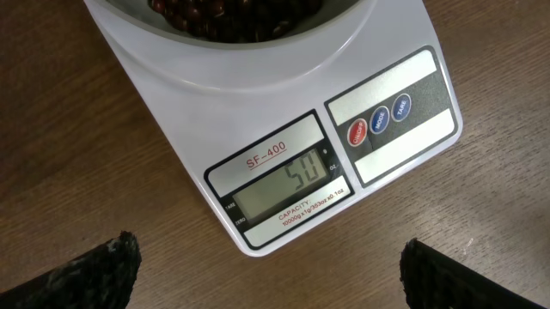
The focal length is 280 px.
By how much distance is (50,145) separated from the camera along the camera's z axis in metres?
0.155

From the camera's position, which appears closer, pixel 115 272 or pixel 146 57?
pixel 115 272

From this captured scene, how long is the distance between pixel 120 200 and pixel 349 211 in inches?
5.52

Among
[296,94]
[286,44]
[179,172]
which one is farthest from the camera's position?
[179,172]

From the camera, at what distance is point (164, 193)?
0.166m

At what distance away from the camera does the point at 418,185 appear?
0.184 metres

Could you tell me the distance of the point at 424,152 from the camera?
0.165 m

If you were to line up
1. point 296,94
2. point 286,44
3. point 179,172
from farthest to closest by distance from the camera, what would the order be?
point 179,172
point 296,94
point 286,44

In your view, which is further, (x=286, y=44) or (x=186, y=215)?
(x=186, y=215)

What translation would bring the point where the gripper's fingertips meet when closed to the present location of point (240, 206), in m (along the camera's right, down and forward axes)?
(-0.018, -0.006, 0.057)

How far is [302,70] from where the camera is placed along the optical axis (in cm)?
13.0

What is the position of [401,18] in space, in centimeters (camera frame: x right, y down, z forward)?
(6.7, -7.3, 14.7)

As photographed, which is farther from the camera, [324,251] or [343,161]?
[324,251]

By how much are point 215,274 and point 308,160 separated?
93 mm

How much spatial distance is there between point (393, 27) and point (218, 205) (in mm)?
133

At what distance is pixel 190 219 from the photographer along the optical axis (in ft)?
0.555

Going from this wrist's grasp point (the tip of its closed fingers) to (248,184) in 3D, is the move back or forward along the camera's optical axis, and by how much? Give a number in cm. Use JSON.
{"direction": "forward", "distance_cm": 5.5}

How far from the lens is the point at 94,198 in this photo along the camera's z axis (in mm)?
161

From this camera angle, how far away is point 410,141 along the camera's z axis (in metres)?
0.162

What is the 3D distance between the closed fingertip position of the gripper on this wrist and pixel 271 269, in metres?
0.092

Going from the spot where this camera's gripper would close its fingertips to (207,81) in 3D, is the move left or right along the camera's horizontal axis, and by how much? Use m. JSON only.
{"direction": "left", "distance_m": 0.030}

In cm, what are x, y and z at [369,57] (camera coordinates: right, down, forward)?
(5.0, -5.2, 14.7)

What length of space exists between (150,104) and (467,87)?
0.192 meters

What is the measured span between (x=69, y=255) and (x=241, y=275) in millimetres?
103

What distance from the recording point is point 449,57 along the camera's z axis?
176 millimetres

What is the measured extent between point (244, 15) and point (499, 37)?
0.172 m

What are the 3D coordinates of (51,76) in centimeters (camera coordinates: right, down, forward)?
(-12.3, -4.3, 15.1)
